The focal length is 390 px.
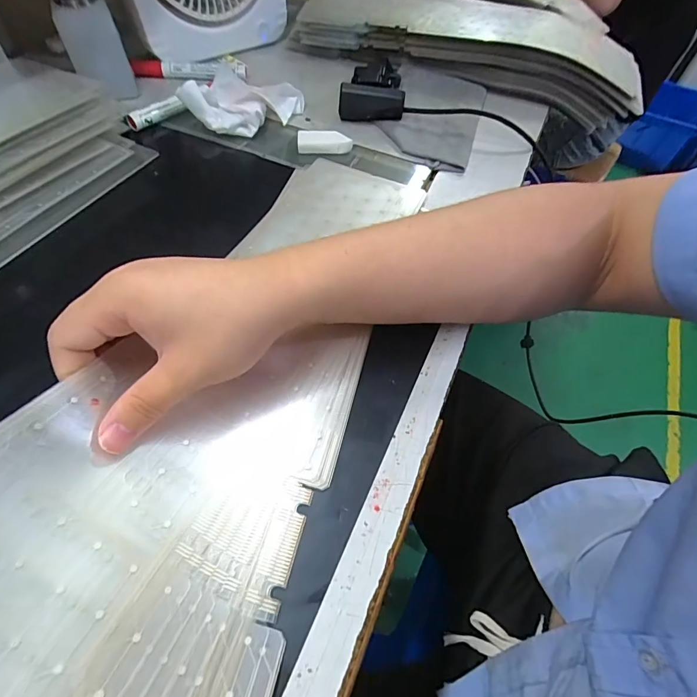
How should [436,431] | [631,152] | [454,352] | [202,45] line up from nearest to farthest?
[436,431] < [454,352] < [202,45] < [631,152]

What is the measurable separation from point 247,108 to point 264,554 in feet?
1.314

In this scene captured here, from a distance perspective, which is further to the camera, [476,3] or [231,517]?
[476,3]

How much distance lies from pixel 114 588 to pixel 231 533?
51 millimetres

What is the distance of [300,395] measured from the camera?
0.795ft

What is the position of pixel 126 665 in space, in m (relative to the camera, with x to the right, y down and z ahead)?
(-0.087, 0.124, 0.156)

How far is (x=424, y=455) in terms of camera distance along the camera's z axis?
0.232 m

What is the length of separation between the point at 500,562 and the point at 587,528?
0.292 feet

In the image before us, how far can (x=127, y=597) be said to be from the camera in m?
0.168

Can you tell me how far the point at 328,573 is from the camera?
197 millimetres

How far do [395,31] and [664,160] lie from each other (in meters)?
2.379

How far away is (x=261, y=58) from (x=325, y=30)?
0.093 m

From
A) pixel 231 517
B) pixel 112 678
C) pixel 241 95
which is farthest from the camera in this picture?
pixel 241 95

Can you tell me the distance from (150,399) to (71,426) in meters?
0.037

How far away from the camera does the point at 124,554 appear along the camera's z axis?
0.176 meters

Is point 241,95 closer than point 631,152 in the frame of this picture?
Yes

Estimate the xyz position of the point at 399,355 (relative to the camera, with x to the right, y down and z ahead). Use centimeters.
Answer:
(3.5, 0.5, 26.7)

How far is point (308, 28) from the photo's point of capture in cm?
48.3

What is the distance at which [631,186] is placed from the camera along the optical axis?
0.258 meters

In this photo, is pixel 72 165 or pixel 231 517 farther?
pixel 72 165

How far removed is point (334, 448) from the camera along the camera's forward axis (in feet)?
0.749

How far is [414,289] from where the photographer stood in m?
0.232

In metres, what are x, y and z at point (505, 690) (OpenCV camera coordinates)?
(0.121, 0.264, 0.308)
